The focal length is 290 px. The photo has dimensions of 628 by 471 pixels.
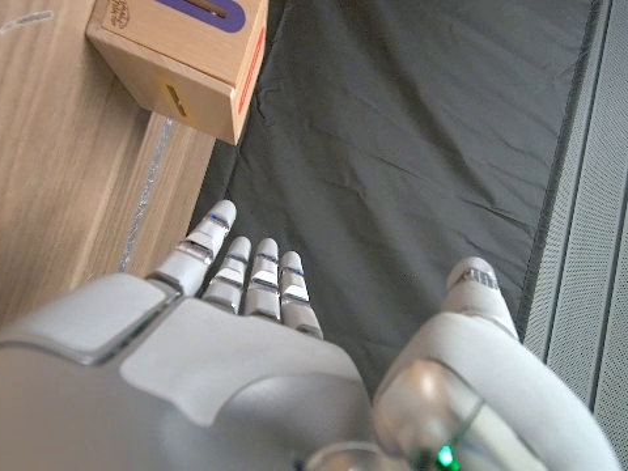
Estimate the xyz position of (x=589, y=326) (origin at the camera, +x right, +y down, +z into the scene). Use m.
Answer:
(1.138, 0.350, 1.254)

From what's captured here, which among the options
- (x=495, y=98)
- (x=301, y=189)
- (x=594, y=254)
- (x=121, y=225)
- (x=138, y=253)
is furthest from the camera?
(x=594, y=254)

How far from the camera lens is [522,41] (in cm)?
79.1

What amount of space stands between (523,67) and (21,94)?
3.279ft

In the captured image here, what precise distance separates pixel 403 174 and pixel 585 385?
1.205 m

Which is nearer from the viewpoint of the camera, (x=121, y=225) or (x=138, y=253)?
(x=121, y=225)

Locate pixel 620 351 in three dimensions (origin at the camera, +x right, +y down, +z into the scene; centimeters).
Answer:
(117.8, 41.4, 116.9)

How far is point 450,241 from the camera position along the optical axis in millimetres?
711

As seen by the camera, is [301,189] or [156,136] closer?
[156,136]

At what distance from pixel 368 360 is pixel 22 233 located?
61.9 centimetres

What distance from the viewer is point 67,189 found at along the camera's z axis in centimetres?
18.5

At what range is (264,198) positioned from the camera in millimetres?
610

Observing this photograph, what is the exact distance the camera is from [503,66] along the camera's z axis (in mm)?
776

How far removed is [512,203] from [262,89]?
65.8cm

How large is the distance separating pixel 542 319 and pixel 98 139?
5.601ft

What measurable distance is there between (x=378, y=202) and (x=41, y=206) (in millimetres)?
596

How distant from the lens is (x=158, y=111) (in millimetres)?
243

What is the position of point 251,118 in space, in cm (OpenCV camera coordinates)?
(-13.3, -22.9, 61.7)

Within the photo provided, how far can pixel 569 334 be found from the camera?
4.256 ft

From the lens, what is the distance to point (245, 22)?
189mm

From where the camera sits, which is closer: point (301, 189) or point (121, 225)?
point (121, 225)

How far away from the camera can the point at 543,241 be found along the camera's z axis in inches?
30.30

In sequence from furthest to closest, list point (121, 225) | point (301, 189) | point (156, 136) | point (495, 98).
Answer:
point (495, 98)
point (301, 189)
point (156, 136)
point (121, 225)
